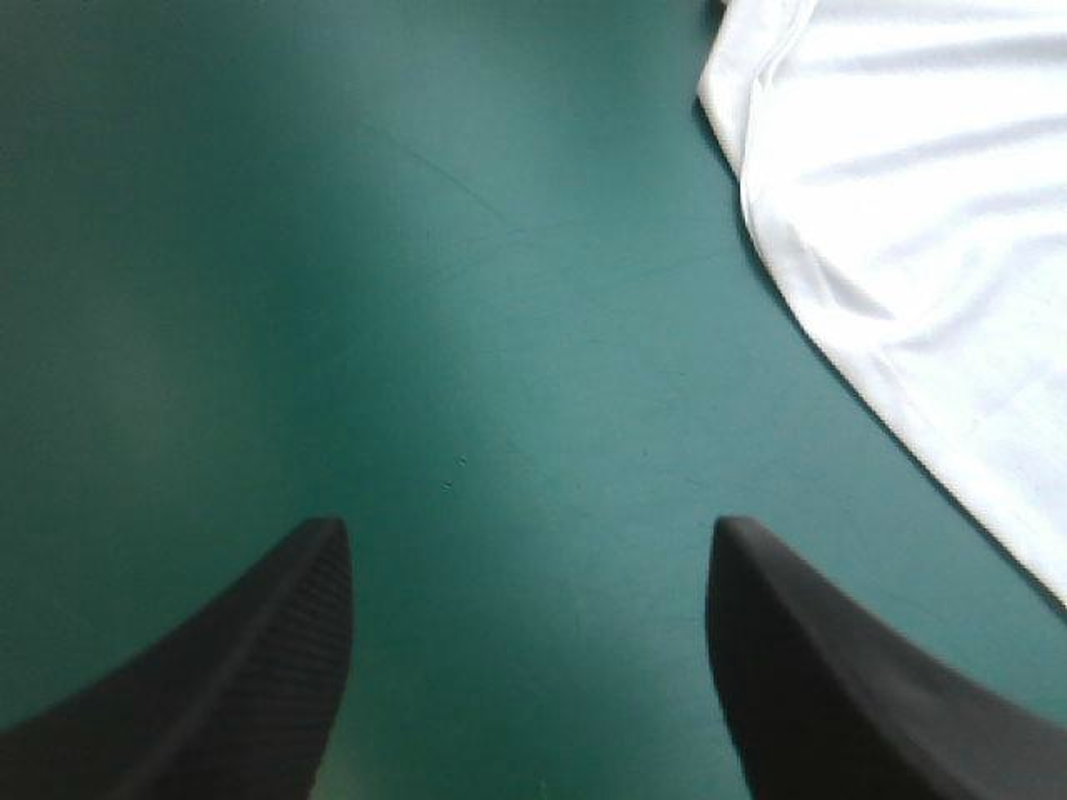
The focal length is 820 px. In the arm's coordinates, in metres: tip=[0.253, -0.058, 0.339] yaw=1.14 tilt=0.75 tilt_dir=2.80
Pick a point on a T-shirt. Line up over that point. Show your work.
T-shirt: pixel (917, 219)
Spot straight below the gripper: (585, 650)
Gap right in the picture ≈ 0.179 m
Gap up in the picture ≈ 0.202 m
Picture right, in the arm's axes = (cos(yaw), sin(yaw)) = (cos(1.14), sin(1.14)) = (0.418, 0.909)
Picture up, in the arm's axes = (-sin(yaw), cos(yaw)) = (-0.909, 0.418)
Move = gap right * picture right + gap up * picture up = 0.179 * (0.418, 0.909) + 0.202 * (-0.909, 0.418) = (-0.109, 0.247) m
New position = tip + move = (0.253, -0.058) + (-0.109, 0.247) = (0.144, 0.189) m
Distance to move = sqrt((-0.109)^2 + 0.247^2) = 0.270 m
Lined up before moving (within 0.02 m)? 0.270 >= 0.02, so no
